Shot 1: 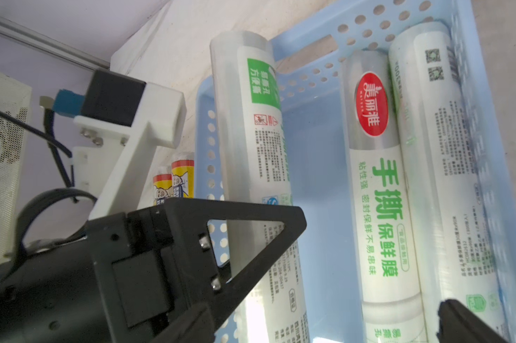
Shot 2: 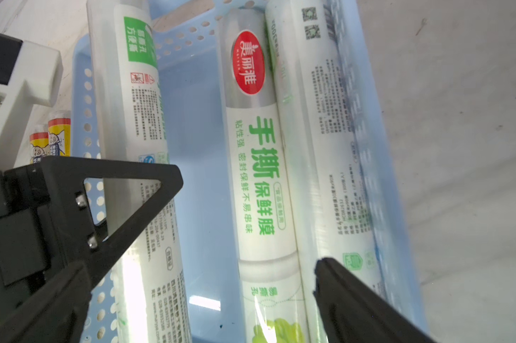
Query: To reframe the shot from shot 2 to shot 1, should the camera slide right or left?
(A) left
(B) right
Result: (A) left
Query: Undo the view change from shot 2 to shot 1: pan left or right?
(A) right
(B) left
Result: (A) right
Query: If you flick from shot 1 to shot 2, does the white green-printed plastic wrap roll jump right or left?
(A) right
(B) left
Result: (B) left
